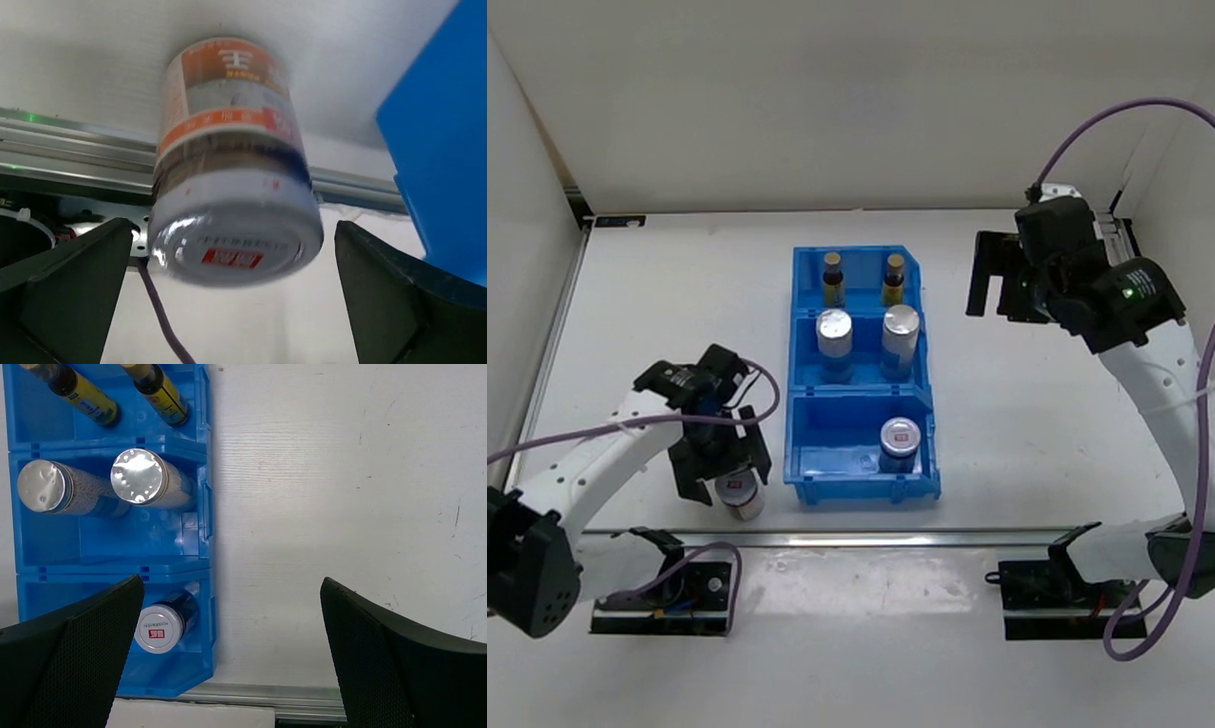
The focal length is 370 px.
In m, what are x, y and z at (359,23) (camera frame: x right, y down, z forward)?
(0.053, -0.072, 0.169)

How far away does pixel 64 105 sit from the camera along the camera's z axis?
19.1cm

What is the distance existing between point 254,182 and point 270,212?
1.0cm

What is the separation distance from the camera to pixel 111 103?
0.630ft

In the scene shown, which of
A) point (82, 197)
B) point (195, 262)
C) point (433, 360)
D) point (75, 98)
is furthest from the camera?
point (82, 197)

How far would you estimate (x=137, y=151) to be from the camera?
0.727ft

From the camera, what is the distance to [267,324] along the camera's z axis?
1.498 feet

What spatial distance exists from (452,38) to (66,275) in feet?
0.582

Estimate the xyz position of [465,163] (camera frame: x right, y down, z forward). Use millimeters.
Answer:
(87, -7, 144)

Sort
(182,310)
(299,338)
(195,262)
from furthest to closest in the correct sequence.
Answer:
(299,338) > (182,310) > (195,262)

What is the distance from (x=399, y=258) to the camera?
0.099 metres

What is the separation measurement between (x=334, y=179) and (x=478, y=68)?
121 mm

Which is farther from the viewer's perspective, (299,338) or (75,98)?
(299,338)

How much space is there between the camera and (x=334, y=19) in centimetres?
16.6

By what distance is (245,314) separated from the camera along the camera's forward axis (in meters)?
0.423

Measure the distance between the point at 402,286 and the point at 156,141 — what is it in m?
0.164

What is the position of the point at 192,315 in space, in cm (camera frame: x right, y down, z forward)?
(-5.7, 14.9, 41.3)

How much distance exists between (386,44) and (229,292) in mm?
279

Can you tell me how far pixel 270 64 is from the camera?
0.531ft

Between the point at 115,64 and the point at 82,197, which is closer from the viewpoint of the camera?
the point at 115,64

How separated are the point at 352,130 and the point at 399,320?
0.150 meters

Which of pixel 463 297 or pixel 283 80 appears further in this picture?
pixel 283 80

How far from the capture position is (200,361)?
0.558m
